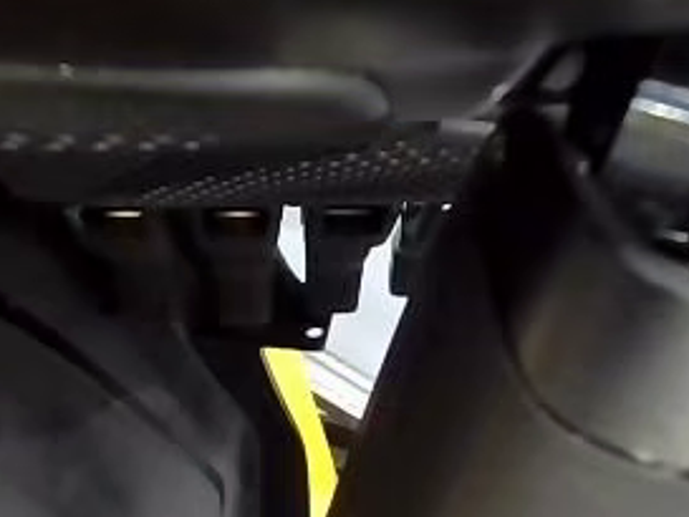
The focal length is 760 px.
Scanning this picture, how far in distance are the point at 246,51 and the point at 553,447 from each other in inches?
1.47

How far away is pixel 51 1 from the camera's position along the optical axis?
0.174 feet

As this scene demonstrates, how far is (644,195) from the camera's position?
6.0cm

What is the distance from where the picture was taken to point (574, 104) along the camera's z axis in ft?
0.209

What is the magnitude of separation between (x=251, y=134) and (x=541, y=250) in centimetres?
2.5

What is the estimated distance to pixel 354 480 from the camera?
0.074m

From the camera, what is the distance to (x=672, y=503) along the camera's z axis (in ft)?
0.187

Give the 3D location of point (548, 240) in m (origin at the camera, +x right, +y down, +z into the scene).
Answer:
(0.015, -0.001, 0.058)

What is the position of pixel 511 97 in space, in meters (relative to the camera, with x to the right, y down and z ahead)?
(0.013, -0.013, 0.064)

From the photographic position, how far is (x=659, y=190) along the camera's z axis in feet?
0.196

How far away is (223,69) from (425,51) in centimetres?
1.5

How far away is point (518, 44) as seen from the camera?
0.056 metres

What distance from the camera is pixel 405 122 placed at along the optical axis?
0.068 m

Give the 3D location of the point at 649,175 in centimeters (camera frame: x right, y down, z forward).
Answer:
(2.3, -0.6, 5.9)

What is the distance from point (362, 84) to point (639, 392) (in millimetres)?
30

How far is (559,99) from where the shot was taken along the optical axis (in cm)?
6.5
